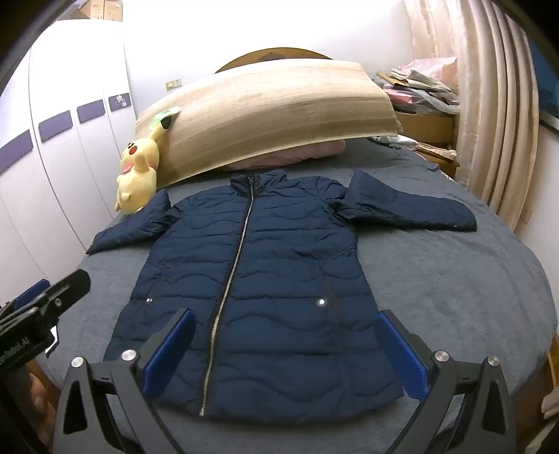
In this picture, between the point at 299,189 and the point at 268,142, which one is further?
the point at 268,142

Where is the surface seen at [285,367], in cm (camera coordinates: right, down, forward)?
(0.7, 14.9, 23.0)

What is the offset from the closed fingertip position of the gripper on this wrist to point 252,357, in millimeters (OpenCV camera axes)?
(-36, 106, 115)

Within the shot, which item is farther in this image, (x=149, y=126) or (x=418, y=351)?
(x=149, y=126)

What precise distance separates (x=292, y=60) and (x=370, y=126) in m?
0.493

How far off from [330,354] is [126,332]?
13.41 inches

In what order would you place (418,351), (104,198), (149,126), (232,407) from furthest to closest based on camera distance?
(104,198) → (149,126) → (232,407) → (418,351)

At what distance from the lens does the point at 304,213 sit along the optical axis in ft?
1.616

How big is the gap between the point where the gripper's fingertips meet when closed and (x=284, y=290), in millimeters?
205

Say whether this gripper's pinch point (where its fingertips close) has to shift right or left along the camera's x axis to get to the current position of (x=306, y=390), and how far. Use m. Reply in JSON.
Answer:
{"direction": "right", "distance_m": 0.029}

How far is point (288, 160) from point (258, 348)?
73.1 cm

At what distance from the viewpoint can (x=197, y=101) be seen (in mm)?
716

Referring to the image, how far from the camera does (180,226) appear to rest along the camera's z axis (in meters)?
0.523

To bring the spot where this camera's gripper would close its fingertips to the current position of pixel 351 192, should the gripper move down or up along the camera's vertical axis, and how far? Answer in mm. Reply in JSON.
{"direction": "up", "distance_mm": 154}

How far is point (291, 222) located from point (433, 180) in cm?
57.7

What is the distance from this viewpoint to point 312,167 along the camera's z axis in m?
0.782

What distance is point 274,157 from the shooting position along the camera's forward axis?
79.3cm

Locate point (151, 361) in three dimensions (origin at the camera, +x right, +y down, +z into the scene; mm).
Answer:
(-50, 46, 64)

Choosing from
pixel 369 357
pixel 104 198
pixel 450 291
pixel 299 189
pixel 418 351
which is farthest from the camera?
pixel 104 198

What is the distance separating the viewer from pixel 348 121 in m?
0.646

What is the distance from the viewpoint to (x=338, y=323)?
27.4 centimetres

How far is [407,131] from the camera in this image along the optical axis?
3.797 feet

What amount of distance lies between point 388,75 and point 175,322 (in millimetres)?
1978

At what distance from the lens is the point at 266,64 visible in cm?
71.1

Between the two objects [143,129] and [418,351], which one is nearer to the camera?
[418,351]

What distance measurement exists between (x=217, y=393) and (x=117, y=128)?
2.103 meters

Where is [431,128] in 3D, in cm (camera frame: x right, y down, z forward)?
(108.6, -83.6, 109.3)
